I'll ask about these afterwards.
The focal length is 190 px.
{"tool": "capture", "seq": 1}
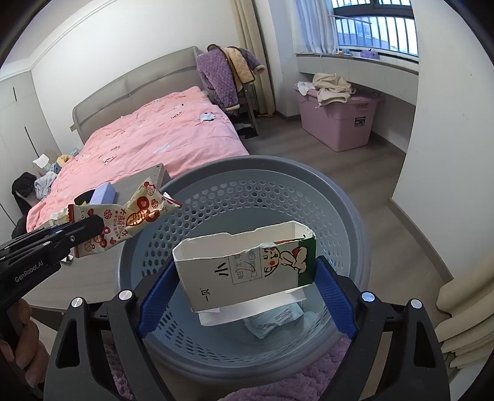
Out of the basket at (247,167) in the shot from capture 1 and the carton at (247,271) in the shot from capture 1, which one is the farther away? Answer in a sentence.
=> Looking at the basket at (247,167) in the shot from capture 1 and the carton at (247,271) in the shot from capture 1, the one further back is the basket.
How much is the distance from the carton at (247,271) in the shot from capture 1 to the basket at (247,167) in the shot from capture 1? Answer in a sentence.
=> Going straight from the carton at (247,271) in the shot from capture 1 to the basket at (247,167) in the shot from capture 1 covers 18.4 centimeters.
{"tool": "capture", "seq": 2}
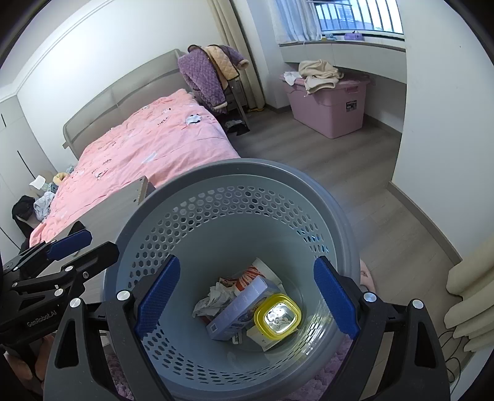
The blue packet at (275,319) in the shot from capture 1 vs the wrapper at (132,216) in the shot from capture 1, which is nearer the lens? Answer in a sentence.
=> Of the wrapper at (132,216) in the shot from capture 1 and the blue packet at (275,319) in the shot from capture 1, the one nearer the lens is the wrapper.
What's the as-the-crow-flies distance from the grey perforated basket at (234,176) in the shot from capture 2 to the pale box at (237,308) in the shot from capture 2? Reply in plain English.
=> Straight-line distance, the grey perforated basket at (234,176) in the shot from capture 2 to the pale box at (237,308) in the shot from capture 2: 21.3 centimeters.
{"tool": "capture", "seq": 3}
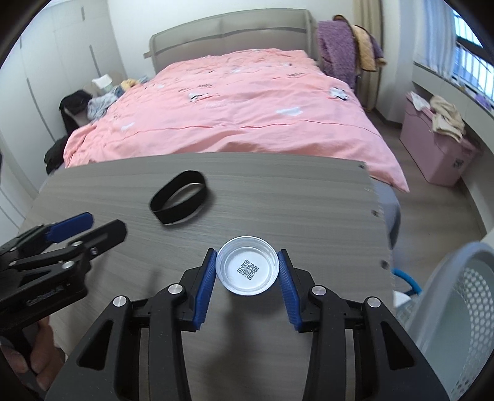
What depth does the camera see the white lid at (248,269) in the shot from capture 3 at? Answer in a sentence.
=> The estimated depth of the white lid at (248,269) in the shot from capture 3 from the camera is 11.7 centimeters.
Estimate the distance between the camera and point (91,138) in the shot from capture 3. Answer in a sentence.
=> Looking through the camera, point (91,138) in the shot from capture 3 is about 70.0 centimeters away.
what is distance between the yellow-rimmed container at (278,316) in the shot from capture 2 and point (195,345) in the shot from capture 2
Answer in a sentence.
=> Point (195,345) in the shot from capture 2 lies at a distance from the yellow-rimmed container at (278,316) in the shot from capture 2 of about 14.1 centimeters.
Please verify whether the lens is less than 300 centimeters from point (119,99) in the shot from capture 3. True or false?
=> true
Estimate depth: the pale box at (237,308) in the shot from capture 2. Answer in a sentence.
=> The depth at the pale box at (237,308) in the shot from capture 2 is 28.2 centimeters.
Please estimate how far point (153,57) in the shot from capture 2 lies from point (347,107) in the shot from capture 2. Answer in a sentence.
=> Measured in 3D, the distance from point (153,57) in the shot from capture 2 to point (347,107) in the shot from capture 2 is 216.9 centimeters.
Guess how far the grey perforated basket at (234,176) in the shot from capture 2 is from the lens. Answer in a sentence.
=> Measured from the camera, the grey perforated basket at (234,176) in the shot from capture 2 is 23.7 centimeters away.
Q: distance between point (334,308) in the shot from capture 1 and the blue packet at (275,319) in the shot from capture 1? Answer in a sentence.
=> The blue packet at (275,319) in the shot from capture 1 lies at a distance from point (334,308) in the shot from capture 1 of about 27.2 centimeters.
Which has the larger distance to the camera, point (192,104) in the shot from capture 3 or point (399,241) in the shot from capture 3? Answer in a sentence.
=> Checking point (192,104) in the shot from capture 3 against point (399,241) in the shot from capture 3, the farther from the camera turns out to be point (399,241) in the shot from capture 3.
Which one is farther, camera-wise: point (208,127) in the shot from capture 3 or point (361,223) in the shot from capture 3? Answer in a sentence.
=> In terms of distance to the camera, between point (208,127) in the shot from capture 3 and point (361,223) in the shot from capture 3 the larger belongs to point (208,127) in the shot from capture 3.
